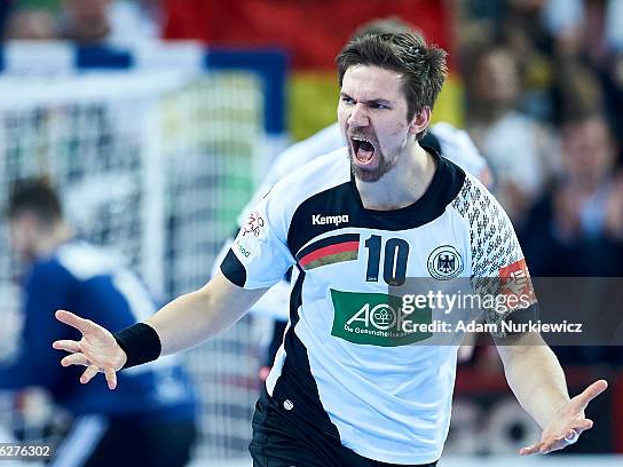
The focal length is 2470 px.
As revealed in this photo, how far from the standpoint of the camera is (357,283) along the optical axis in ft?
25.3

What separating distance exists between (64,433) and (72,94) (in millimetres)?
2197

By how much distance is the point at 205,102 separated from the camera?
14527mm

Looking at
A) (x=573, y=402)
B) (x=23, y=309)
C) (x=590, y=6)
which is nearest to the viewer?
(x=573, y=402)

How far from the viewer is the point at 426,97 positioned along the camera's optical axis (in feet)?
24.8

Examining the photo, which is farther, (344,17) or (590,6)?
(590,6)

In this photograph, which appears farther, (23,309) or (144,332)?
(23,309)

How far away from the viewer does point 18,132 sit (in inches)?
547

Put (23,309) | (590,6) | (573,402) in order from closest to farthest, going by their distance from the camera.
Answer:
(573,402)
(23,309)
(590,6)

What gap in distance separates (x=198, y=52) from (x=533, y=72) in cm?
459

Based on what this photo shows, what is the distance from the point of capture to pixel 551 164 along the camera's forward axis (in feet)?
56.6

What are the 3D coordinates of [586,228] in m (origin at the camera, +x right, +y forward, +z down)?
(1.82, 16.32, -0.03)

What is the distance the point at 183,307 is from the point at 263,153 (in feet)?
21.4

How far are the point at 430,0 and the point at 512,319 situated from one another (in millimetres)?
7794

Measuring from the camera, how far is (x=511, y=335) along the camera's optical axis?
779cm

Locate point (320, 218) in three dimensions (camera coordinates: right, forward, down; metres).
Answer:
(0.03, 7.68, -0.05)

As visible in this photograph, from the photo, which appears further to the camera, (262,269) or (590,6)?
(590,6)

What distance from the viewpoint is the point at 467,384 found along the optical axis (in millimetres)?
15198

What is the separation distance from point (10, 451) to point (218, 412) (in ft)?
8.91

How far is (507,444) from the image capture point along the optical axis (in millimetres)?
15048

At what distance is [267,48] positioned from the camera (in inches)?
576

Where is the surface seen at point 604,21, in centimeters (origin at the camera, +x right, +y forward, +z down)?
(224, 1891, -163)

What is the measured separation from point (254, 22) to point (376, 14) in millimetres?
794
